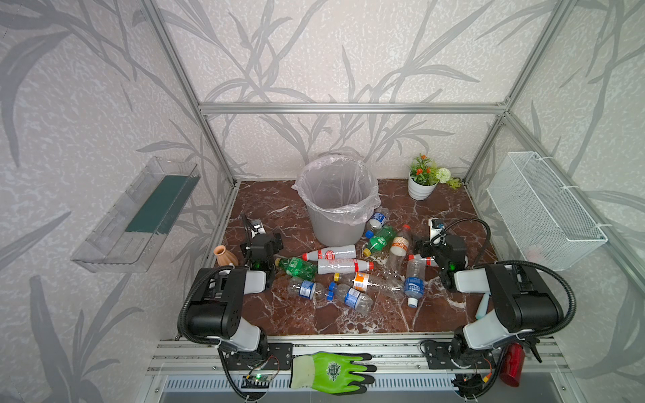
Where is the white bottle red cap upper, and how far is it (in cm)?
(349, 251), 91.7 cm
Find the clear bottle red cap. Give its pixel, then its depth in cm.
(399, 247), 93.0 cm
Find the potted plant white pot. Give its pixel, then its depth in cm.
(417, 191), 109.4 cm
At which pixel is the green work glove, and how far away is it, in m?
(324, 371), 0.714 m
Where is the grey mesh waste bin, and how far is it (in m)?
(329, 231), 0.904 m
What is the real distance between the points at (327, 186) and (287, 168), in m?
0.326
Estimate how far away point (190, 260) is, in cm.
94.8
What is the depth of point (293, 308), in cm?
84.7
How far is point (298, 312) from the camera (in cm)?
83.6
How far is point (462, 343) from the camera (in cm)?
66.9
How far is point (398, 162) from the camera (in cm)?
119.8
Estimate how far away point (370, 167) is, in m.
1.214
